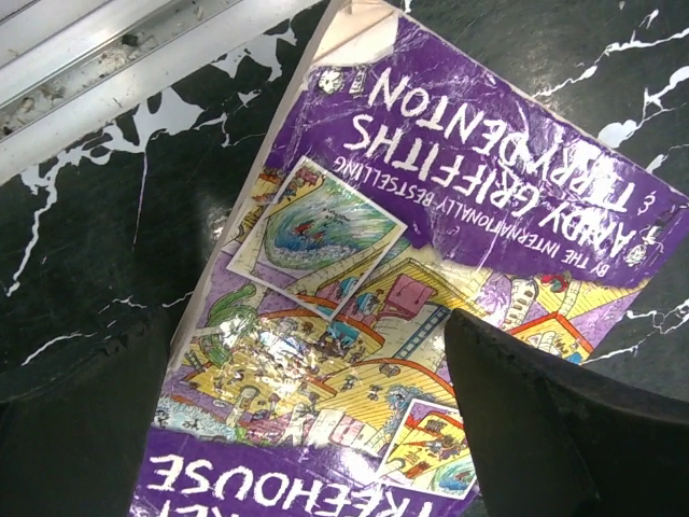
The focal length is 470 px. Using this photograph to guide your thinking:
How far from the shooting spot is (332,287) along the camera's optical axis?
0.142 m

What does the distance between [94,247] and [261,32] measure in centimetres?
9.1

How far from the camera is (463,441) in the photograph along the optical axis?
172 millimetres

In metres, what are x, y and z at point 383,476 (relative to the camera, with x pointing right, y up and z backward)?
(0.015, -0.081, -0.174)

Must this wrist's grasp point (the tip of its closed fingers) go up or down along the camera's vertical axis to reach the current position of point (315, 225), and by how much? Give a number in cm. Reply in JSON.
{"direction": "up", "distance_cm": 2.8}

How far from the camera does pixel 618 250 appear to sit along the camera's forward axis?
15.1cm

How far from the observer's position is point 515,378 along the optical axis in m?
0.100

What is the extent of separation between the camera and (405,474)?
17.5 cm

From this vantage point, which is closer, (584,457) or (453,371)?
(584,457)

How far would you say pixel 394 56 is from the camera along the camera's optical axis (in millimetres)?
118

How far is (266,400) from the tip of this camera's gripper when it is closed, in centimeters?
3.2

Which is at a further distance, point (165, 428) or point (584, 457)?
point (165, 428)

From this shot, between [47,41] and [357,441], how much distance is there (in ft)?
0.541

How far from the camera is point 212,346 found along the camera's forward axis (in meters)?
0.143

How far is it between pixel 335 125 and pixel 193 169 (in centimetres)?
5.6

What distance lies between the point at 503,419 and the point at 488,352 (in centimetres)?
1.6

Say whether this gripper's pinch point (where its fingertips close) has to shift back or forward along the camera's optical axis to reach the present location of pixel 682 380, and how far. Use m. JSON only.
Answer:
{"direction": "forward", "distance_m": 0.051}

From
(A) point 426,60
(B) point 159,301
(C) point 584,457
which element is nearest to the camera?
(C) point 584,457

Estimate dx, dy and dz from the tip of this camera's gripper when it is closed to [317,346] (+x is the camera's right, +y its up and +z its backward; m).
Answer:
(0.003, -0.009, -0.001)

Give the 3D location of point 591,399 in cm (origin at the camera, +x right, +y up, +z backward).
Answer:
(4.1, -2.3, -7.9)

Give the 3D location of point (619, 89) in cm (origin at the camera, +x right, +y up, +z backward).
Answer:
(8.9, 5.5, -15.7)

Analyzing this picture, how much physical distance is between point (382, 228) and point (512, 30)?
0.075 m

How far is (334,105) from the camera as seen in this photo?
0.393 ft

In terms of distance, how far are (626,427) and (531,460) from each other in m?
0.032

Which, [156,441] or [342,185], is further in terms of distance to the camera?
[156,441]

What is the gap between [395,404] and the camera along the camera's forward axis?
16.3 cm

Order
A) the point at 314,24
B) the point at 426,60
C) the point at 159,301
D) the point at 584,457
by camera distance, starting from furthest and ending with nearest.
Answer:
1. the point at 159,301
2. the point at 314,24
3. the point at 426,60
4. the point at 584,457
